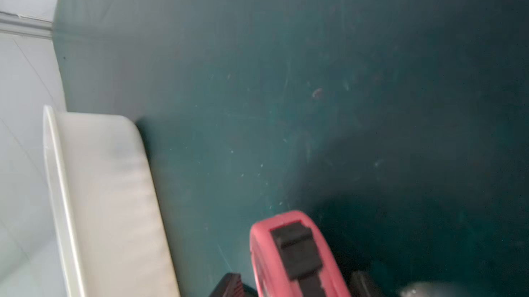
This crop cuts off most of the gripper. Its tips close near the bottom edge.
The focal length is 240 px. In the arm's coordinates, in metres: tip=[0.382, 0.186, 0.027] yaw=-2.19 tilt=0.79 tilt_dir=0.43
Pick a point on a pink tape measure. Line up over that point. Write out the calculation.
Pink tape measure: at (306, 292)
Where the gripper would land: (327, 271)
Offset right in the picture ≈ 0.016 m (measured in the arm's xy plane; from this camera angle, the point appears left of the landing spot)
Offset up in the picture ≈ 0.017 m (measured in the arm's xy plane; from this camera angle, the point appears below the landing spot)
Picture right, in the arm's axes = (cos(yaw), sin(yaw)) = (cos(-2.19), sin(-2.19)) = (-0.580, -0.814)
Picture up, in the arm's axes = (-sin(yaw), cos(yaw)) = (0.814, -0.580)
Move = offset right * picture right + offset up * picture up = 0.016 * (-0.580, -0.814) + 0.017 * (0.814, -0.580) = (0.005, -0.023) m
Target = tip + move = (0.382, 0.186) + (0.005, -0.023) = (0.387, 0.163) m
Distance to move = sqrt(0.005^2 + (-0.023)^2) = 0.024 m
Lined up before moving (within 0.02 m)? 0.024 >= 0.02, so no
